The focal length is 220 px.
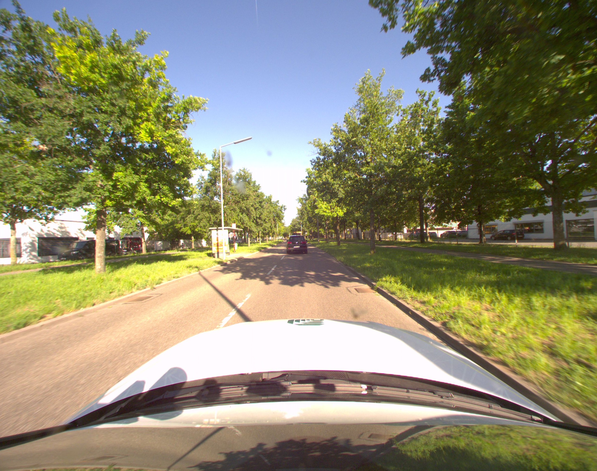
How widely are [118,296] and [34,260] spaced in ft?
88.9

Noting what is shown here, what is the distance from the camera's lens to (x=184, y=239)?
1673 inches

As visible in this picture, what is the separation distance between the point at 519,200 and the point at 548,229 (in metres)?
22.9

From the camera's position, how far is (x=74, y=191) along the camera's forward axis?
7.82 metres

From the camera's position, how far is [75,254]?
2169cm

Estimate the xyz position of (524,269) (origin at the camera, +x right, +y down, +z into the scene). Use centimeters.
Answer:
(697, 111, 703)

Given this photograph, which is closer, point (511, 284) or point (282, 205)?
point (511, 284)

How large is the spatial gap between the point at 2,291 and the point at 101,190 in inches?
160

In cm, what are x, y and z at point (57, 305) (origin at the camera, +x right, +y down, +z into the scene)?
(-547, 157, 498)

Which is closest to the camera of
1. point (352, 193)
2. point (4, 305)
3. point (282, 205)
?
point (4, 305)

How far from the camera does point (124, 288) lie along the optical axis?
6.79 metres

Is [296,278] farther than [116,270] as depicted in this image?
No

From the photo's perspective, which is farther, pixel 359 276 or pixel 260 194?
pixel 260 194

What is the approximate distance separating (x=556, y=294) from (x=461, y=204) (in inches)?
895

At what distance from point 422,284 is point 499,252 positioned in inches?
380

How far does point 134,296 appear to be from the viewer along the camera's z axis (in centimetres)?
656

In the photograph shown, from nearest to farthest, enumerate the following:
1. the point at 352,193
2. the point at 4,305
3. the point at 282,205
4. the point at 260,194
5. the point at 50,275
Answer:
1. the point at 4,305
2. the point at 50,275
3. the point at 352,193
4. the point at 260,194
5. the point at 282,205

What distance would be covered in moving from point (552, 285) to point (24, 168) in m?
15.2

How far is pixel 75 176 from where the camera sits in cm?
860

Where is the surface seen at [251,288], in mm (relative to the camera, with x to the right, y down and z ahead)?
(-1565, 1629, 6794)

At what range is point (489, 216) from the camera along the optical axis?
730 inches

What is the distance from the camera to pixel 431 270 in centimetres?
848

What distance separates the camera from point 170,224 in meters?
36.9
